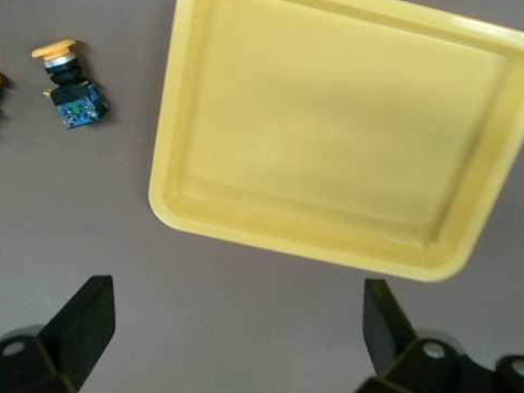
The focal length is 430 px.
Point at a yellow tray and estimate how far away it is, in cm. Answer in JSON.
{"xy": [357, 122], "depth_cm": 41.7}
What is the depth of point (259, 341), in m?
0.515
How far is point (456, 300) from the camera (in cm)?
48.6
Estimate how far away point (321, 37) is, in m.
0.391
